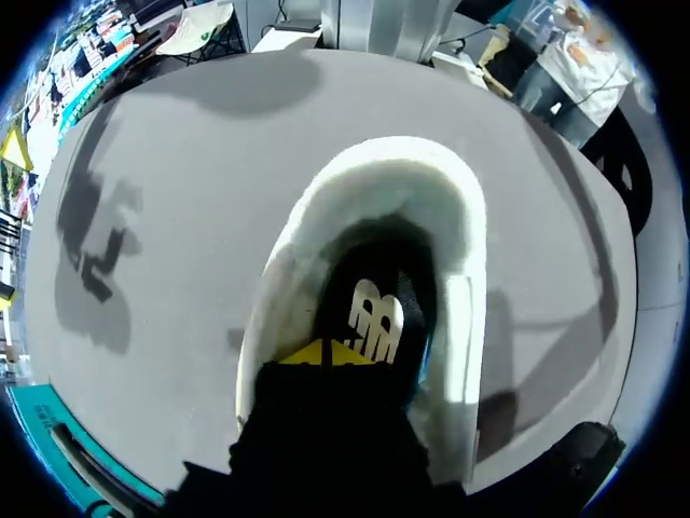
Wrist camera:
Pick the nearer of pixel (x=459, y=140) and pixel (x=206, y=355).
pixel (x=206, y=355)
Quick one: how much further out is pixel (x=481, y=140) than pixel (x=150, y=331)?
43 millimeters
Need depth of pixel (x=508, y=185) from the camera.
175 millimeters
